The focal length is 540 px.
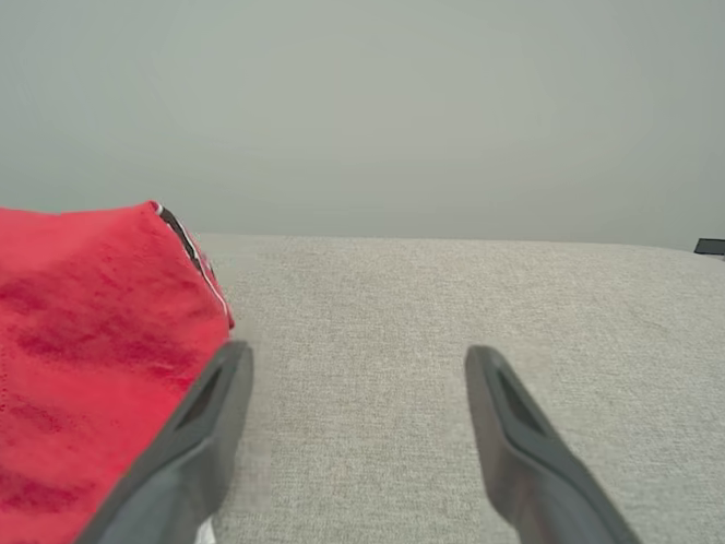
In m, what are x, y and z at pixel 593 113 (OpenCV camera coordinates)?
(0.238, -0.163, 0.571)

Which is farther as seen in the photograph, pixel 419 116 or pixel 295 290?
pixel 419 116

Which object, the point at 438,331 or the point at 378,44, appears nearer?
the point at 438,331

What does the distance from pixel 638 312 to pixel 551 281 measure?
60 millimetres

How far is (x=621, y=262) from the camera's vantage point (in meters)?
0.433

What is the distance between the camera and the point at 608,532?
65mm

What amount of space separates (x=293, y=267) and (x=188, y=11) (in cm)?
33.0

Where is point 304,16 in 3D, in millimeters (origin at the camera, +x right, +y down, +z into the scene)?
(-58, -253, 545)

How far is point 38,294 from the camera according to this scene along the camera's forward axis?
0.181 m

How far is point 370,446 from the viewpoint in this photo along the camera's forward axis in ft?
0.785

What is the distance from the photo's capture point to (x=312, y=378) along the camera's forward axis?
27.7cm

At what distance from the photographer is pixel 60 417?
17.4 cm

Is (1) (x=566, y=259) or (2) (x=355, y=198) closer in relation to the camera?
(1) (x=566, y=259)

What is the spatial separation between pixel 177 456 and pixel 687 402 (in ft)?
0.945

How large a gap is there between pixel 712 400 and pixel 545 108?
373mm

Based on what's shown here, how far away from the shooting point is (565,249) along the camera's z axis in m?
0.455

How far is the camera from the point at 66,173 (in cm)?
65.5
